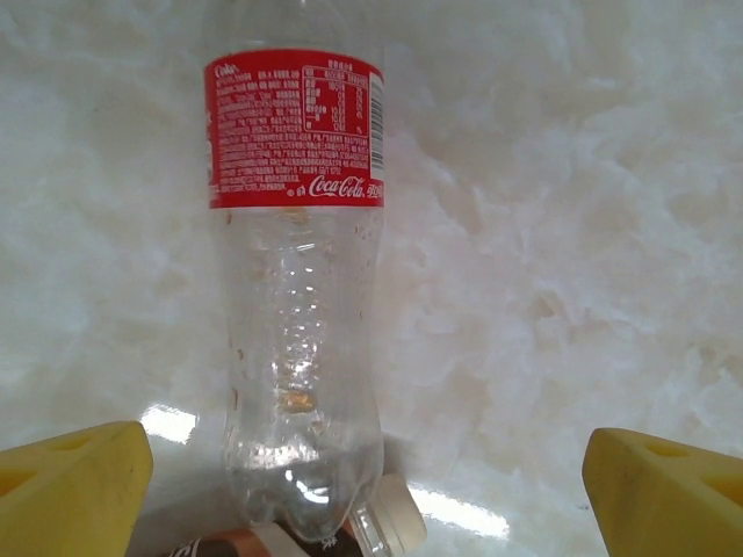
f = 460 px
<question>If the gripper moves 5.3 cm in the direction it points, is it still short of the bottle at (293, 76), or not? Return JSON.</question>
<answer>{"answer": true}</answer>
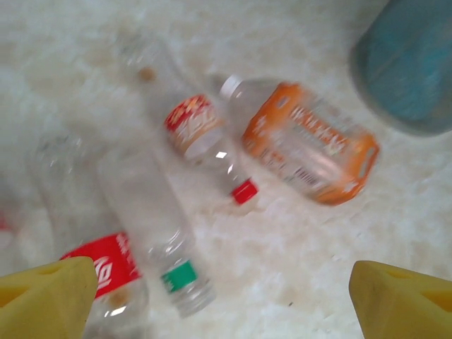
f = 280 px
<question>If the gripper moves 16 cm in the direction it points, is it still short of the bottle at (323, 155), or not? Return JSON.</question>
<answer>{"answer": true}</answer>
